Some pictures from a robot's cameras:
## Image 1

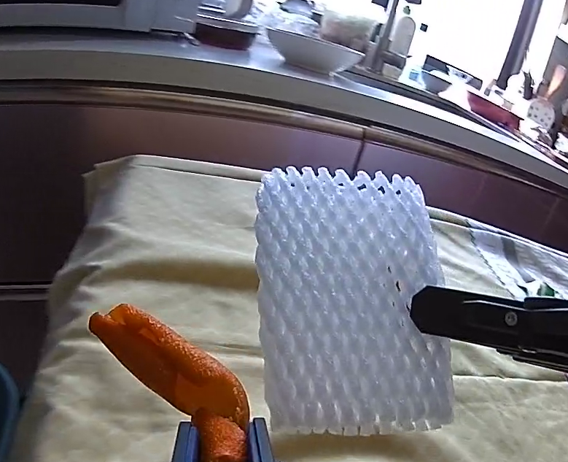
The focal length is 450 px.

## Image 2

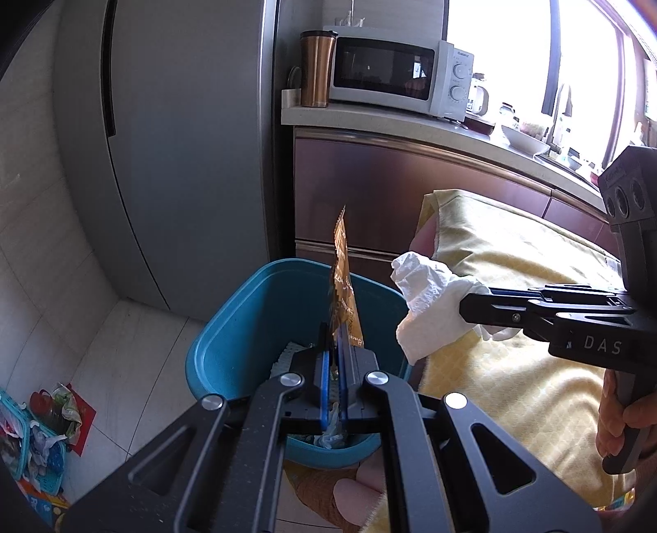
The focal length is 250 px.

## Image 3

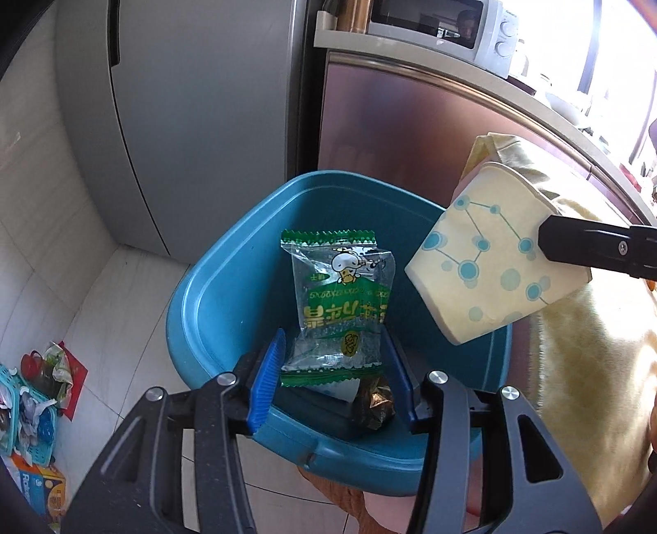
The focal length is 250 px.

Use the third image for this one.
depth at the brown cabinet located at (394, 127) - 18.7 inches
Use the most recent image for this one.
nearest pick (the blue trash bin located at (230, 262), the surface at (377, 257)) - the surface at (377, 257)
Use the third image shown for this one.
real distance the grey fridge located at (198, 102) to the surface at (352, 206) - 17.8 inches
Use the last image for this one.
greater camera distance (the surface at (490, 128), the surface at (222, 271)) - the surface at (490, 128)
